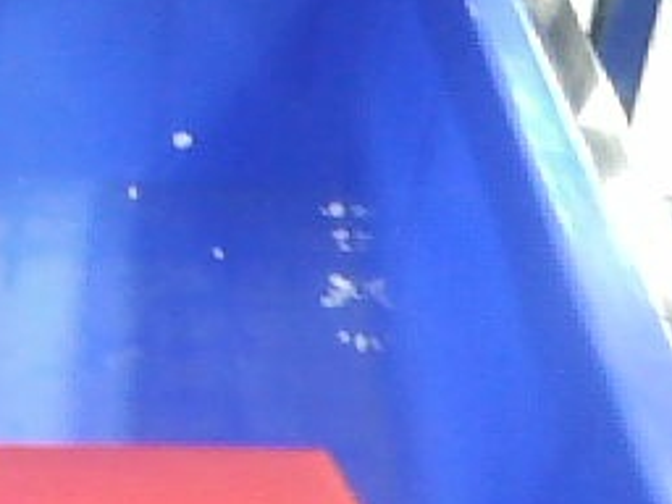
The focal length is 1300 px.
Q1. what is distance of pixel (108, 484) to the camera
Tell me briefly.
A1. Seen from the camera, pixel (108, 484) lies at a depth of 4.4 inches.

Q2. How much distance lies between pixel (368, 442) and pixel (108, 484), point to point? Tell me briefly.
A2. The straight-line distance between pixel (368, 442) and pixel (108, 484) is 15.8 inches.

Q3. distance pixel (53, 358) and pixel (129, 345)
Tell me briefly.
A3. The real-world distance between pixel (53, 358) and pixel (129, 345) is approximately 1.3 inches.

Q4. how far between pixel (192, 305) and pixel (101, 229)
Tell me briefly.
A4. The distance of pixel (192, 305) from pixel (101, 229) is about 2.7 inches.

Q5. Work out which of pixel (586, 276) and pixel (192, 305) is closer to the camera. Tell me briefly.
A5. Of pixel (586, 276) and pixel (192, 305), the lower depth value goes to pixel (586, 276).

